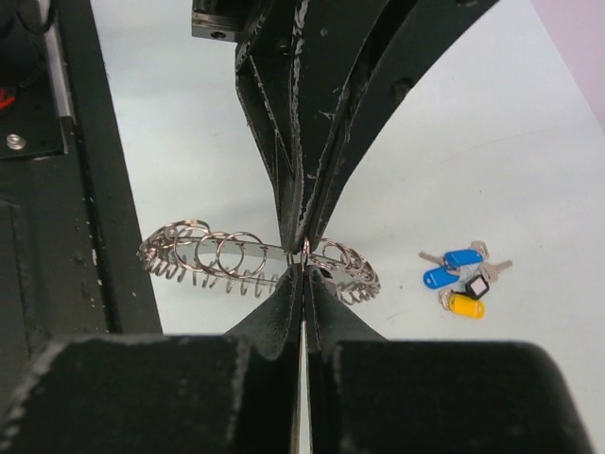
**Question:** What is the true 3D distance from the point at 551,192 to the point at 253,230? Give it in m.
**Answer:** Close to 0.423 m.

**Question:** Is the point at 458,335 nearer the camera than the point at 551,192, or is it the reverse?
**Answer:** That's the point at 458,335.

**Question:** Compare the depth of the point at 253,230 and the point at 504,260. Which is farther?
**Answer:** The point at 504,260 is further away.

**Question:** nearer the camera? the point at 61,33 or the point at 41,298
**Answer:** Pretty sure it's the point at 41,298.

